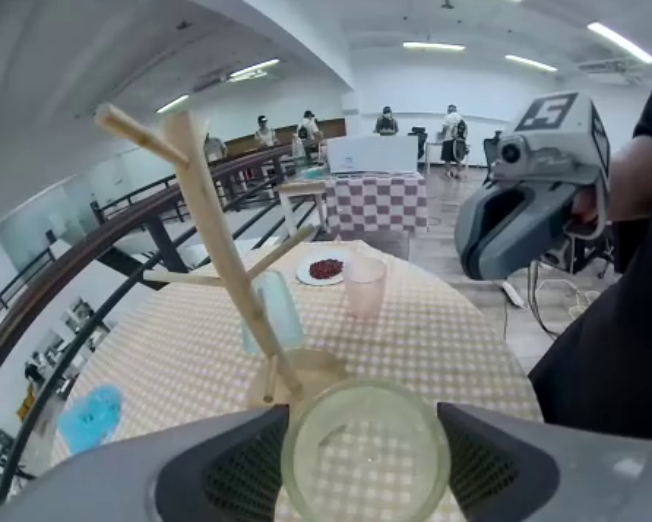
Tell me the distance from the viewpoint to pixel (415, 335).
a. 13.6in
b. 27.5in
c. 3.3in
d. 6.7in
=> a
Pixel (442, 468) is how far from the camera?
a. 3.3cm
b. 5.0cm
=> b
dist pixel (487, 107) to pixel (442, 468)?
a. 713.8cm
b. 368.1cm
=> a
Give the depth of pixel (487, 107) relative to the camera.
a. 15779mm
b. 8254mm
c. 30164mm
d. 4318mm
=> d
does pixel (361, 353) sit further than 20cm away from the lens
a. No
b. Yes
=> b
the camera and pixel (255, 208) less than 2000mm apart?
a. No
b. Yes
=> a
